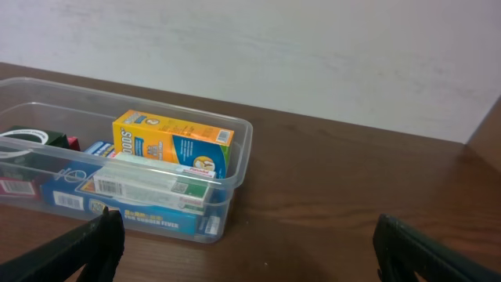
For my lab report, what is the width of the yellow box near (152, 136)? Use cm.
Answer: 5.3 cm
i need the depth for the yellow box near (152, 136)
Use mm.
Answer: 302 mm
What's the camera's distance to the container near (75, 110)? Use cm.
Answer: 33.6 cm
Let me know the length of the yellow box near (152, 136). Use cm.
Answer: 14.2 cm
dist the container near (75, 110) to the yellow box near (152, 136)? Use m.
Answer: 0.126 m
